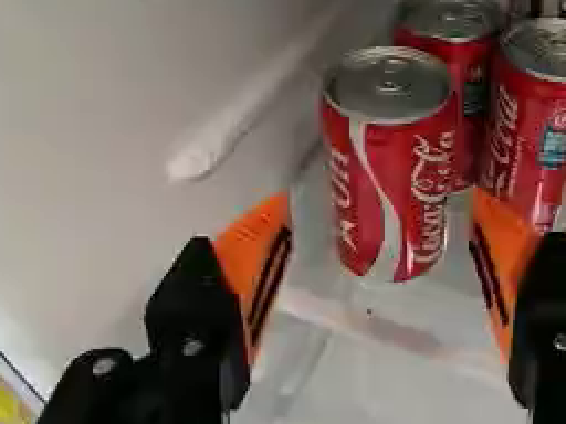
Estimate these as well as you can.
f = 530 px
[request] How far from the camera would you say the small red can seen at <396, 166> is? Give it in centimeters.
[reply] 20.4 centimeters.
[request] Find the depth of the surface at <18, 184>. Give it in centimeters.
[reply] 16.5 centimeters.
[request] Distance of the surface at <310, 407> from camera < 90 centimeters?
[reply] Yes.
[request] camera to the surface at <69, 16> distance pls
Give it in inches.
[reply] 6.2 inches.
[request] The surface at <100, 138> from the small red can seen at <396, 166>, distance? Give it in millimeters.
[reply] 105 millimeters.
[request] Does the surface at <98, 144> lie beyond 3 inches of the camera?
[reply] Yes.
